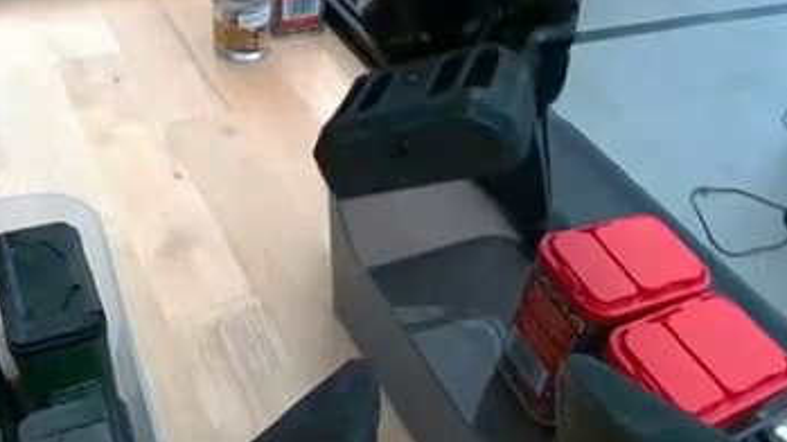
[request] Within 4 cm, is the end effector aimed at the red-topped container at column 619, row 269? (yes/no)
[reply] No.
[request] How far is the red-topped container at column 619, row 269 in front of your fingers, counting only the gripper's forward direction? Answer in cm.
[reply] About 18.2 cm.
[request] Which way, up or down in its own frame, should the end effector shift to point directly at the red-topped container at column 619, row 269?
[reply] Down.
